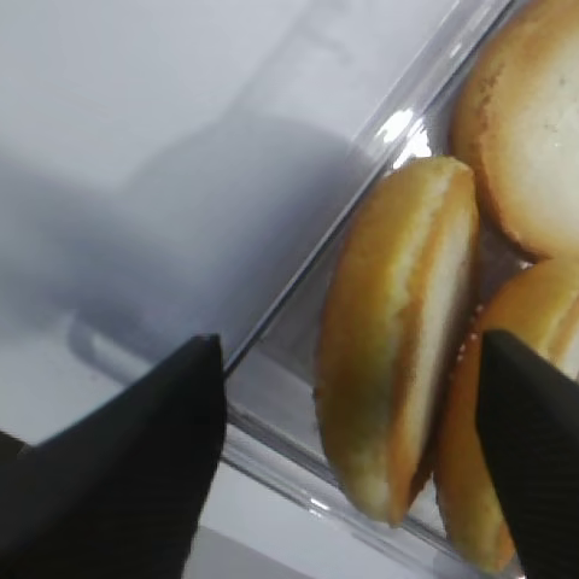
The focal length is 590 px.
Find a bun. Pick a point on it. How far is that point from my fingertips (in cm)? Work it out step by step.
Where the fingertips would meet: pixel (350, 398), depth: about 12.1 cm
Bun: pixel (397, 300), depth: about 12.2 cm
Forward = object depth - fingertip depth = 12.2 - 12.1 = 0.1 cm
Right of the fingertips: about 1.0 cm
Down from the fingertips: about -2.0 cm
Distance = sqrt(forward^2 + right^2 + down^2) = sqrt(0.1^2 + 1.0^2 + (-2.0)^2) = 2.2 cm
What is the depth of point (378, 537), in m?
0.224
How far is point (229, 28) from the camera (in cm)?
17.9
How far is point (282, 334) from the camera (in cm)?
20.1
